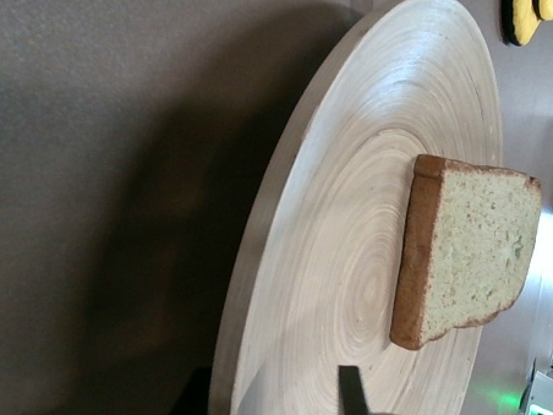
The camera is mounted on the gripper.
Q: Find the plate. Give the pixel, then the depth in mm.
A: x=329, y=233, 205 millimeters
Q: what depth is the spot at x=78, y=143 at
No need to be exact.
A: 125 millimeters.
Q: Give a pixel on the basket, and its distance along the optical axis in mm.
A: Can't see any basket.
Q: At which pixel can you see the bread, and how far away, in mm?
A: x=470, y=245, 294 millimeters
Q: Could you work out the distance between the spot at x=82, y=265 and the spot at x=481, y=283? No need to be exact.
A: 266 millimeters.
